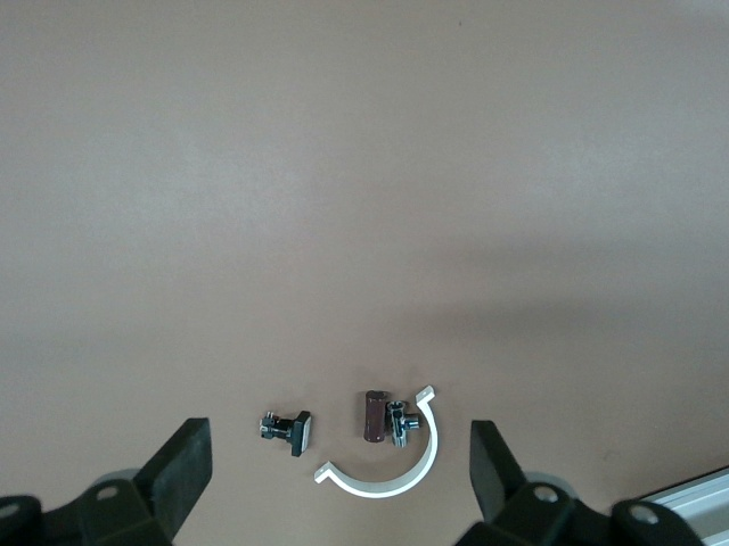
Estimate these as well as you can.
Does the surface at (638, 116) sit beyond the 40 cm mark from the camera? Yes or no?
yes
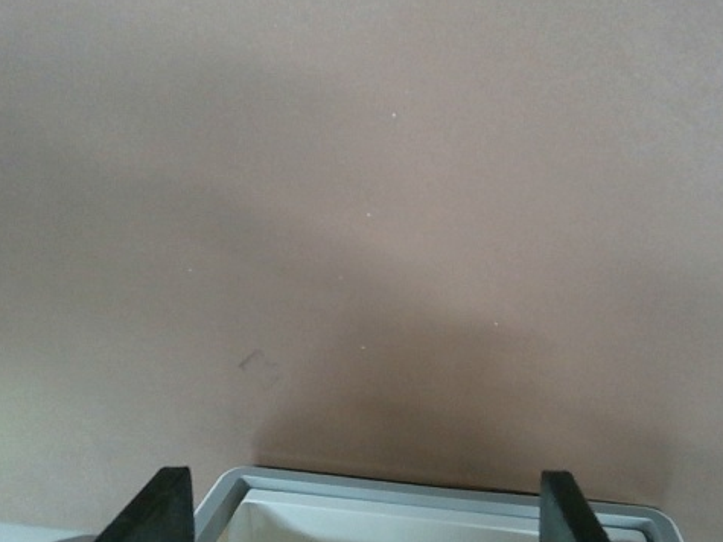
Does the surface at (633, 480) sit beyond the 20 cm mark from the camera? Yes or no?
yes
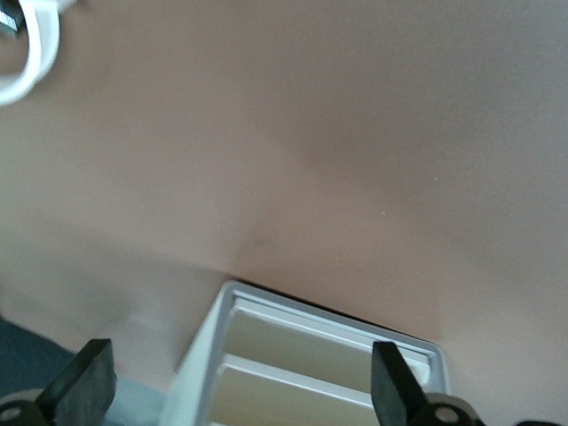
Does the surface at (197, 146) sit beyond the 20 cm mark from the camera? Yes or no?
yes
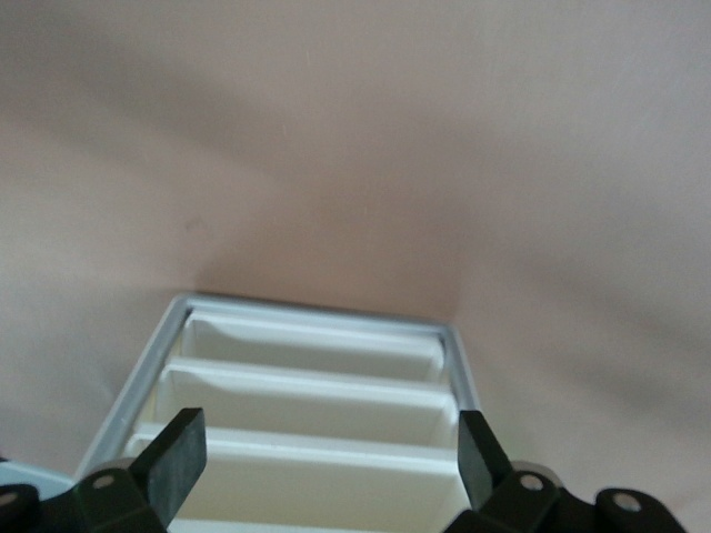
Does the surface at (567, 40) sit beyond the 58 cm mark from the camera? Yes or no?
no
